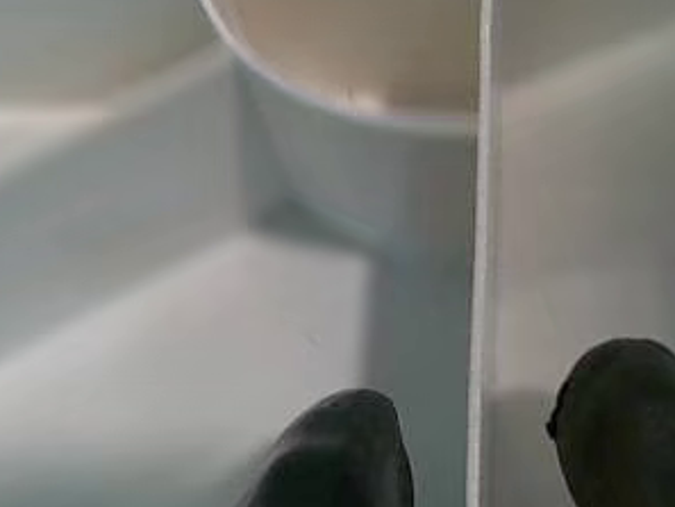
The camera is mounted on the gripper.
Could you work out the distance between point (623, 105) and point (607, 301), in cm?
That's roughly 3.7 centimeters.
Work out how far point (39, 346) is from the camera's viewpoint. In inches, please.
That's 6.6 inches.
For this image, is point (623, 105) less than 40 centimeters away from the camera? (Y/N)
Y.
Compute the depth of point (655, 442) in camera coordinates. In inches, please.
It's roughly 2.9 inches from the lens.
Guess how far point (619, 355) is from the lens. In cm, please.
Around 8.9 centimeters.
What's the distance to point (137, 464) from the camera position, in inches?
6.1 inches from the camera.
